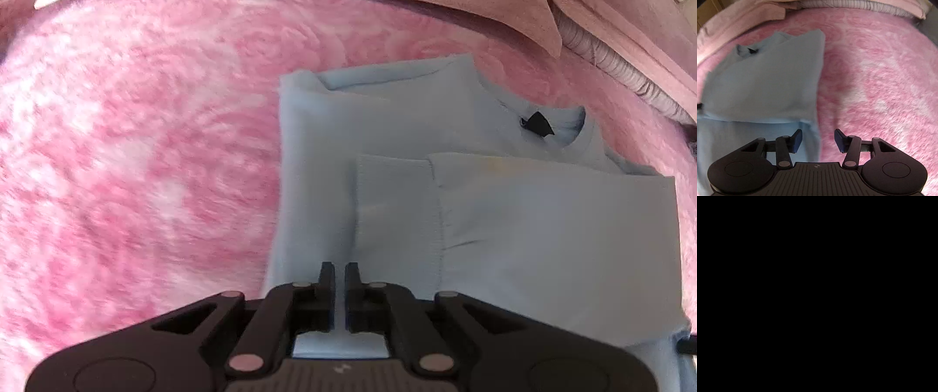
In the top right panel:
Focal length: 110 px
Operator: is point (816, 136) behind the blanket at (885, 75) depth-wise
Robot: Nope.
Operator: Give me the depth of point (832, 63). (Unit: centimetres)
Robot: That's 24.4 cm.
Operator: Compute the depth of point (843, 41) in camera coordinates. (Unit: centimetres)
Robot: I'd estimate 27.7 cm.
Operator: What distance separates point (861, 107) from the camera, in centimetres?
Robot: The depth is 19.2 cm.
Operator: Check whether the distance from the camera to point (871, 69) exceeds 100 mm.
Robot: Yep.
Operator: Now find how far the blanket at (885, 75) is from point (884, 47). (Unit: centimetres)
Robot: 11.4 cm or so.
